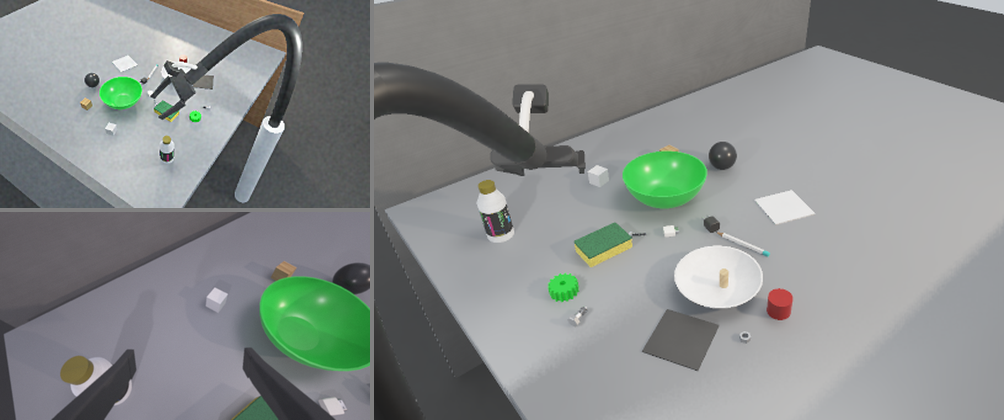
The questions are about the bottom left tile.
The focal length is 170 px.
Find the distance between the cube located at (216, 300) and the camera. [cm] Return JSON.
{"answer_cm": 34.2}

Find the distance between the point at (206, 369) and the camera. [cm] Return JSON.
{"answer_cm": 29.8}

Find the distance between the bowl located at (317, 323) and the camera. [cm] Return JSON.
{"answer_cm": 33.1}

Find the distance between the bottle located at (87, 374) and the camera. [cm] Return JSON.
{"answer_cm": 18.6}

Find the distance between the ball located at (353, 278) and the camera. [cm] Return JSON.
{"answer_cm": 33.1}

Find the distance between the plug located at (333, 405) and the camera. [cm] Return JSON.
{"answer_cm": 24.9}

